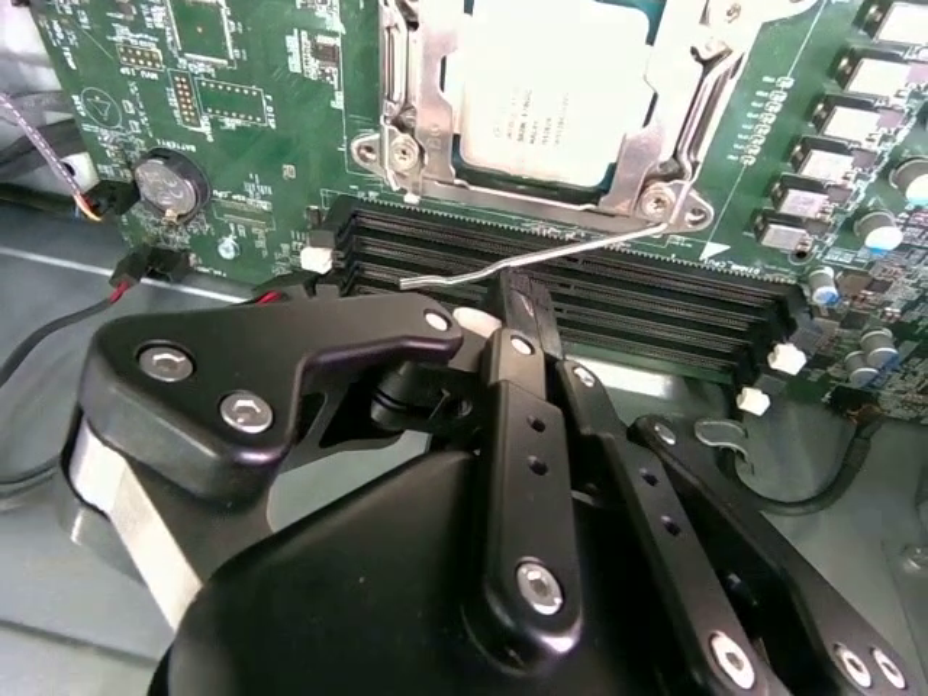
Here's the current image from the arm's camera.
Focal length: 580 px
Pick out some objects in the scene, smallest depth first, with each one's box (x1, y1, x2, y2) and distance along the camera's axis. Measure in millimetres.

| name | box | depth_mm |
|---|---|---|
| metal CPU socket bracket | [351, 0, 815, 233] | 124 |
| silver capacitor | [889, 157, 928, 206] | 134 |
| silver capacitor | [854, 210, 903, 254] | 142 |
| silver capacitor | [806, 267, 840, 306] | 158 |
| green motherboard | [33, 0, 928, 422] | 159 |
| silver capacitor | [860, 328, 899, 370] | 168 |
| silver capacitor | [844, 351, 879, 389] | 174 |
| black cable | [721, 406, 884, 516] | 177 |
| black cable | [0, 183, 75, 218] | 224 |

